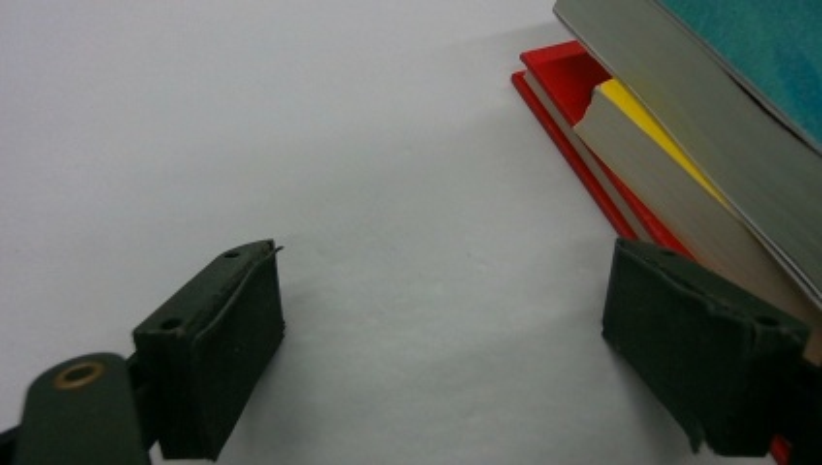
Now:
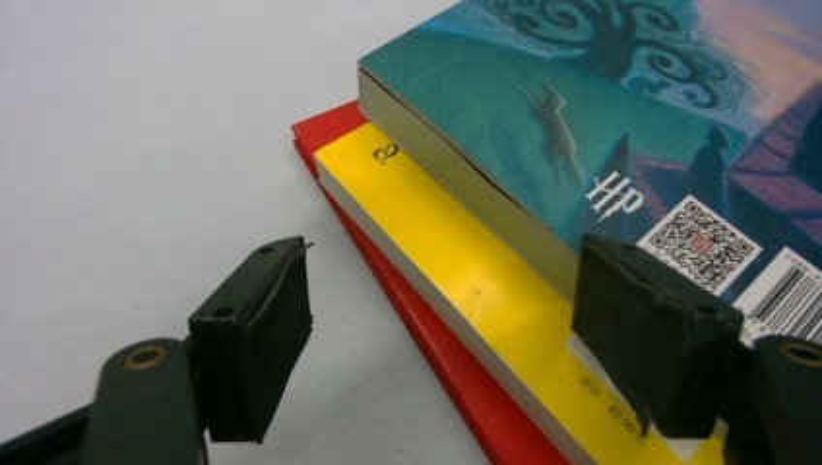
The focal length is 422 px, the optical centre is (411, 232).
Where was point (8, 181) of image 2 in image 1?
[170, 79]
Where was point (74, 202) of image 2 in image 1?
[244, 114]
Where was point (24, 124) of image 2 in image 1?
[186, 18]
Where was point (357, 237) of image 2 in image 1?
[624, 210]
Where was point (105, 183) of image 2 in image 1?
[279, 96]
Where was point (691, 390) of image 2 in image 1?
on the gripper
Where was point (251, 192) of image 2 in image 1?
[460, 132]
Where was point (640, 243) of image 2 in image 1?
out of view
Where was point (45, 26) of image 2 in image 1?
out of view
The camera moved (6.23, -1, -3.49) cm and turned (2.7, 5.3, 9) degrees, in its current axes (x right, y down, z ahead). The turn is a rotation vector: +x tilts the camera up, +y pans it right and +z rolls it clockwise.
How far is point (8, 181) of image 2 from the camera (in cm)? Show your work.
Match in image 1: (170, 79)
Lens distortion: small
Without the rotation = (170, 79) rotated by (-2.7, -5.3, -9) degrees = (98, 137)
Disparity in x = 98 − 8 = 90 px
Pixels from centre = 98 − 411 = -313 px
Depth = (focal length × move right − pixels from centre × move ahead) ÷ disparity = (422 × 6.23 − (-313) × (-3.49)) ÷ 90 = (2629.06 − 1092.37) ÷ 90 = 1536.69 ÷ 90 = 17.1 cm
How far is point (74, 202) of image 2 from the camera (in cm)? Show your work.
Match in image 1: (244, 114)
Lens distortion: small
Without the rotation = (244, 114) rotated by (-2.7, -5.3, -9) degrees = (184, 162)
Disparity in x = 184 − 74 = 110 px
Pixels from centre = 184 − 411 = -227 px
Depth = (focal length × move right − pixels from centre × move ahead) ÷ disparity = (422 × 6.23 − (-227) × (-3.49)) ÷ 110 = (2629.06 − 792.23) ÷ 110 = 1836.83 ÷ 110 = 16.7 cm
